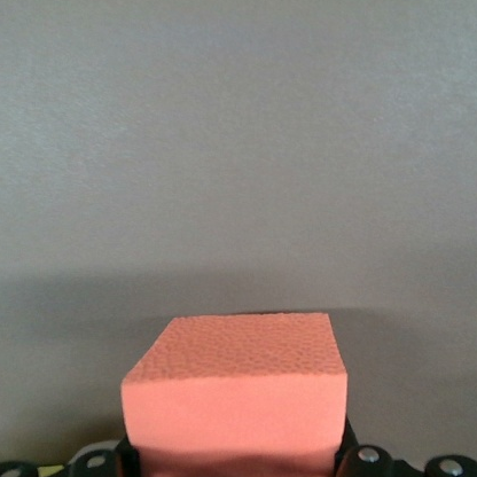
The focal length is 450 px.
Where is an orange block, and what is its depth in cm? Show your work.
Position in the image: (235, 398)
Endpoints: (124, 418), (344, 418)
Size in the image = 344 − 124 = 220 px
Actual size ≈ 6.0 cm
Depth = focal length × actual size ÷ size in the image = 450 × 6.0 ÷ 220 = 12.3 cm
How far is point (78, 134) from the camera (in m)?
0.20
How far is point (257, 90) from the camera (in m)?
0.19
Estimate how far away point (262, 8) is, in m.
0.19
